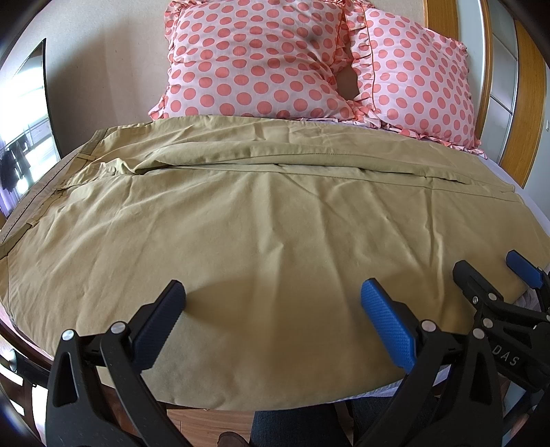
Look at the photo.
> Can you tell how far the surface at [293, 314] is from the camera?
10.6 cm
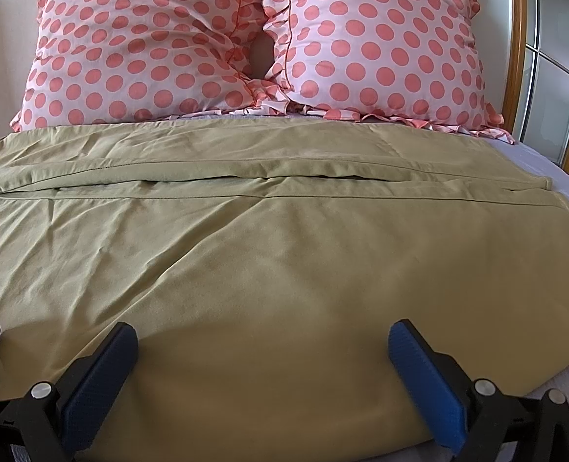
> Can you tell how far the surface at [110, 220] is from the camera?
18.2 cm
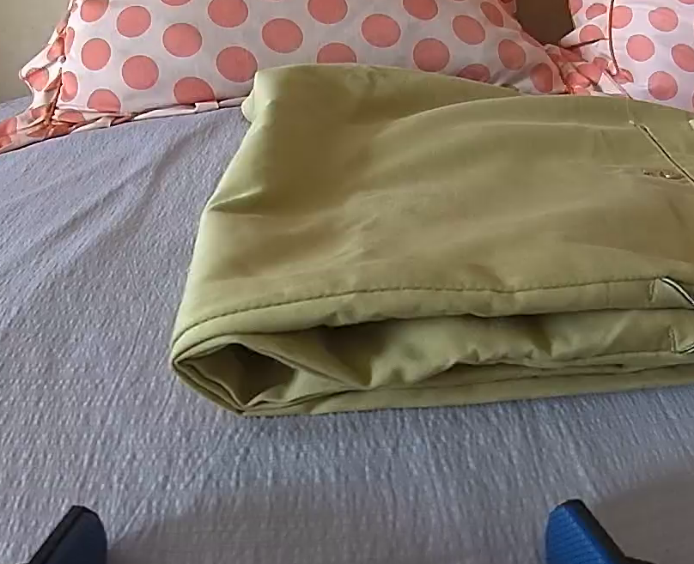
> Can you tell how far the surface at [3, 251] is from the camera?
21.2 cm
